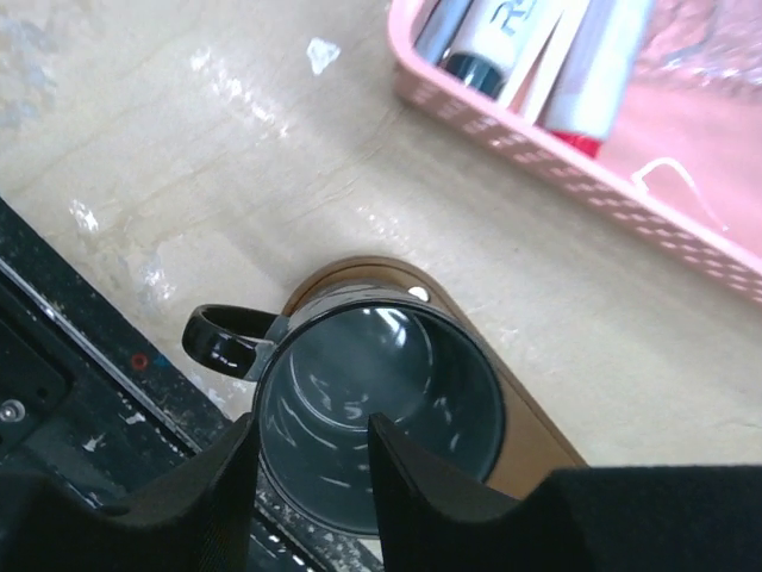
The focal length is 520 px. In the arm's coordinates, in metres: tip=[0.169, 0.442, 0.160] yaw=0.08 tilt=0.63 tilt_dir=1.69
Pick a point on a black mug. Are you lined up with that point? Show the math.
Black mug: at (370, 354)
Where the gripper would land if lowered vertically: (321, 327)
Gap right in the image ≈ 0.025 m
Gap up in the image ≈ -0.005 m
Image right, in the arm's axes = (cos(yaw), sin(yaw)) = (cos(0.08), sin(0.08)) = (0.997, 0.080)
Image up, in the arm's axes = (-sin(yaw), cos(yaw)) = (-0.080, 0.997)
Move = gap right × image right + gap up × image up = 0.025 × (0.997, 0.080) + (-0.005) × (-0.080, 0.997) = (0.025, -0.003) m
Goal = tip + move = (0.169, 0.442) + (0.025, -0.003) = (0.194, 0.439) m
Length of the move = √(0.025² + (-0.003)²) = 0.025 m
Lined up (within 0.02 m)? 0.025 ≥ 0.02, so no
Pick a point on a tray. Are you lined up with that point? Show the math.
Tray: at (731, 223)
Where the gripper would land if lowered vertically: (321, 327)
Gap right in the image ≈ 0.227 m
Gap up in the image ≈ 0.059 m
Image right, in the arm's axes = (cos(yaw), sin(yaw)) = (cos(0.08), sin(0.08)) = (0.997, 0.080)
Image up, in the arm's axes = (-sin(yaw), cos(yaw)) = (-0.080, 0.997)
Move = gap right × image right + gap up × image up = 0.227 × (0.997, 0.080) + 0.059 × (-0.080, 0.997) = (0.222, 0.077) m
Goal = tip + move = (0.169, 0.442) + (0.222, 0.077) = (0.391, 0.519) m
Length of the move = √(0.222² + 0.077²) = 0.235 m
Lined up (within 0.02 m)? 0.235 ≥ 0.02, so no
